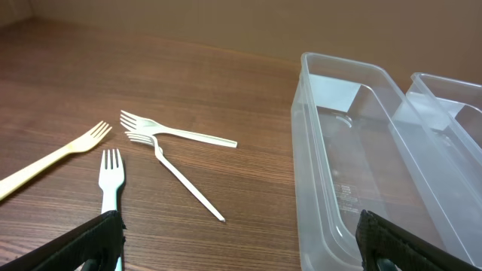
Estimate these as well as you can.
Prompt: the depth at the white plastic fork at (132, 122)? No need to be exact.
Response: 0.35 meters

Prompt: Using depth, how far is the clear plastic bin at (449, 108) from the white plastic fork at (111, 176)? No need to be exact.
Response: 0.52 meters

